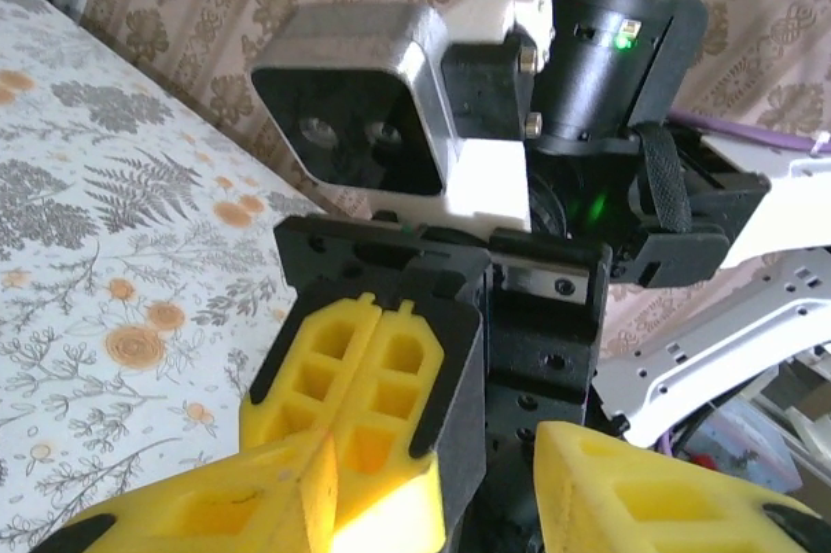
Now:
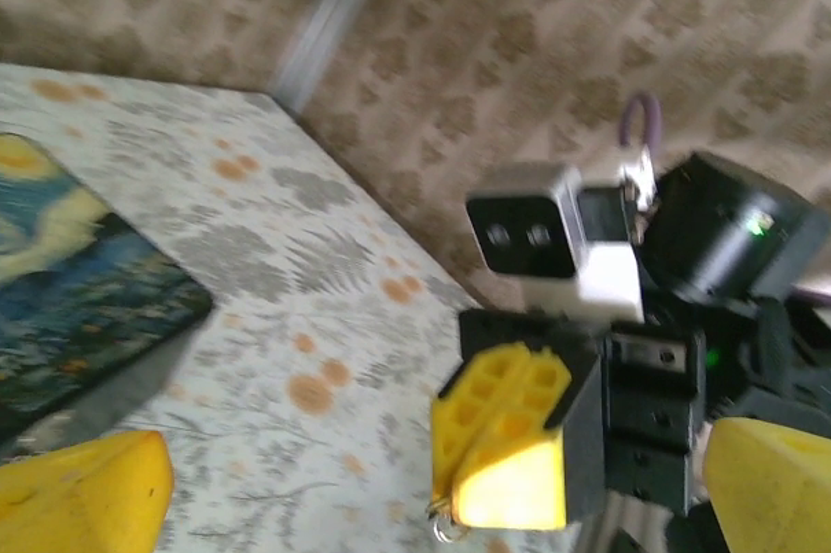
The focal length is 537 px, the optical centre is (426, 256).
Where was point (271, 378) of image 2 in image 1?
[79, 336]
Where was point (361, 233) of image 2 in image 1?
[183, 153]
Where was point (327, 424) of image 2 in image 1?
[161, 375]
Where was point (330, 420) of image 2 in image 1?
[164, 370]
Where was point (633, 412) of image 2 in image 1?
moved
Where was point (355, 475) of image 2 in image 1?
[201, 423]
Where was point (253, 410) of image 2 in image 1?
[59, 379]
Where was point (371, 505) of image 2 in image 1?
[224, 450]
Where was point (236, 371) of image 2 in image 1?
[30, 337]
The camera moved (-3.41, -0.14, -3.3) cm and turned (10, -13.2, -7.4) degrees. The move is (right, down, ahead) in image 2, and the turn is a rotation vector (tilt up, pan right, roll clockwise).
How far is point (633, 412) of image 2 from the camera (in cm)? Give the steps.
Same point in image 1: it moved, so can't triangulate
Depth: about 20.4 cm
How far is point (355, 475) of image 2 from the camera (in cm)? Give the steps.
Same point in image 1: (201, 423)
Lens distortion: small
With the camera's turn undone = (201, 423) rotated by (-10, 13.2, 7.4) degrees = (301, 493)
Shift in x = 301 - 355 = -54 px
Pixels from centre = 301 - 426 = -125 px
Depth = (focal length * move right - pixels from centre * move ahead) / shift = (537 * (-3.41) - (-125) * (-3.3)) / (-54) = (-1831.17 - 412.5) / (-54) = -2243.67 / (-54) = 41.5 cm
